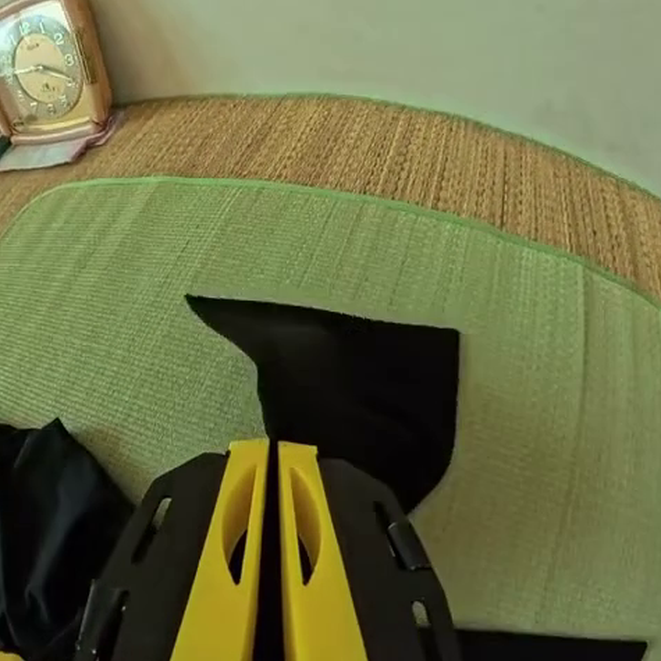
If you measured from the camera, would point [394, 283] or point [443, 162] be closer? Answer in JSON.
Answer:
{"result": "point [394, 283]"}
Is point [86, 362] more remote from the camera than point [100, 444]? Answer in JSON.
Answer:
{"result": true}
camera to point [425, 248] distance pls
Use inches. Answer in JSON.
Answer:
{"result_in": 19.1}
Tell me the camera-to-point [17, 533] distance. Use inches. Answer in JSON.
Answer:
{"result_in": 11.0}
